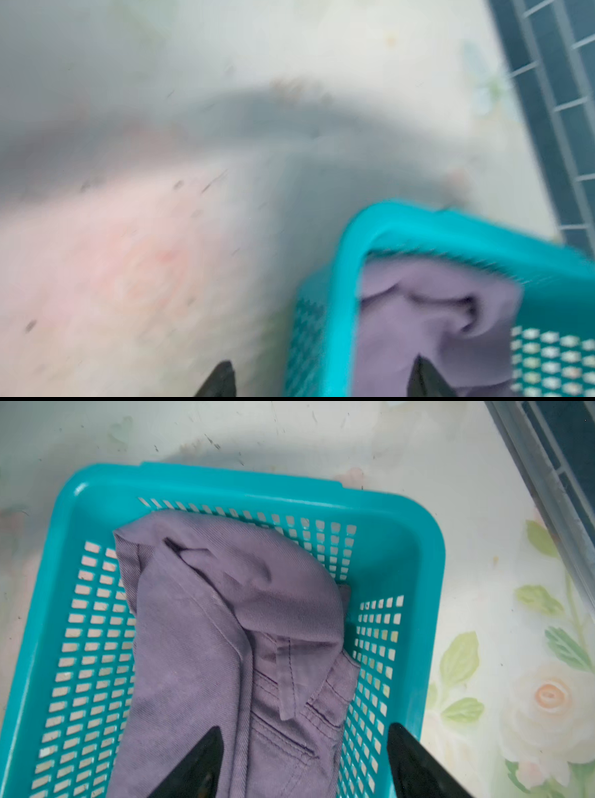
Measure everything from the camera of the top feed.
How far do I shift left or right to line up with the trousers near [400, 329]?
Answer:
Right by 5.1 centimeters.
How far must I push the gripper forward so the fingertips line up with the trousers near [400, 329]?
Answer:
About 8.9 centimeters.
